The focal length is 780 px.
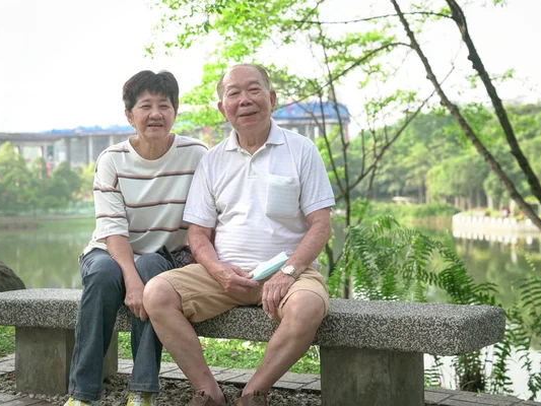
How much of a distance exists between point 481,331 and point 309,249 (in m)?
0.67

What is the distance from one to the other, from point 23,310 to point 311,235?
1352 millimetres

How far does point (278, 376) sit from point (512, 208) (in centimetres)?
3286

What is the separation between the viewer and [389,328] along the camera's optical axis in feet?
8.67

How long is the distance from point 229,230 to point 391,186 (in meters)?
31.7

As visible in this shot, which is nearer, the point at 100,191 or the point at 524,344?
the point at 100,191

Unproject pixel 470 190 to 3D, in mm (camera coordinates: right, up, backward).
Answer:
(8964, 569, -34874)

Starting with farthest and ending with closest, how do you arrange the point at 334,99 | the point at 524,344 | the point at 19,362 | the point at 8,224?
the point at 8,224 > the point at 334,99 > the point at 524,344 > the point at 19,362

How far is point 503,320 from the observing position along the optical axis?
280 cm

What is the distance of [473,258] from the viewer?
31146 millimetres

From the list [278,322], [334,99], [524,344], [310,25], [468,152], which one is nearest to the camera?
[278,322]

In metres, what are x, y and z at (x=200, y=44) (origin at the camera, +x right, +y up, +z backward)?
(-0.84, 1.90, -9.31)

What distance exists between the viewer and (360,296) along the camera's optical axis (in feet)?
15.8

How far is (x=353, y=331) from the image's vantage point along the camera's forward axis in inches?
107

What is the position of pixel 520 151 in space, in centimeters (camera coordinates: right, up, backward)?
(226, 46, -702)

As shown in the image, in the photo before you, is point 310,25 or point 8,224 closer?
point 310,25

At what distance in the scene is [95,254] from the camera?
313cm

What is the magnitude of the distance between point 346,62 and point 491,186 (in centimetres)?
2605

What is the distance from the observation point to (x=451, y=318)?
2545 mm

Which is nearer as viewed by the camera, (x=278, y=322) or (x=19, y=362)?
(x=278, y=322)

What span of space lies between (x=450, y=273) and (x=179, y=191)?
1913 millimetres

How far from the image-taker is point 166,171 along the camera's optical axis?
3196 mm

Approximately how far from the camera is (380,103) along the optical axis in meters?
10.2
